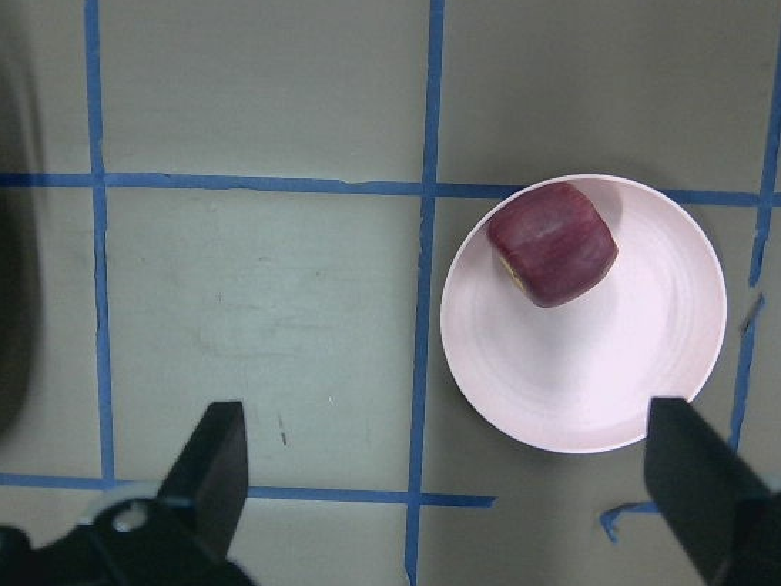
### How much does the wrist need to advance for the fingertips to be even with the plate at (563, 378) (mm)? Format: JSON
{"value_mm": 315}

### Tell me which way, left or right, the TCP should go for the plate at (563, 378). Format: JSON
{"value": "right"}

